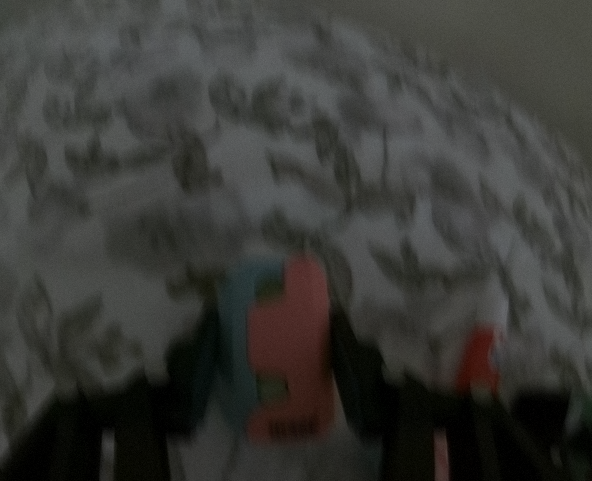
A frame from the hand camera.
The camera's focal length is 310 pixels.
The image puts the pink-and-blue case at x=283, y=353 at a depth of 95 mm.
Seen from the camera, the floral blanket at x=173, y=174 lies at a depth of 159 mm.
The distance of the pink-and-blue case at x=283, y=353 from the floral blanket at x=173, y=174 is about 117 mm.
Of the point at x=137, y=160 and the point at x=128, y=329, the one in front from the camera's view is the point at x=128, y=329.
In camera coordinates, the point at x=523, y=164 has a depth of 211 mm.
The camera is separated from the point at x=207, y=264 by 141 mm.
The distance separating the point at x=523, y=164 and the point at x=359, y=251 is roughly 194 mm.
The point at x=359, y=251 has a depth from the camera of 153 mm.
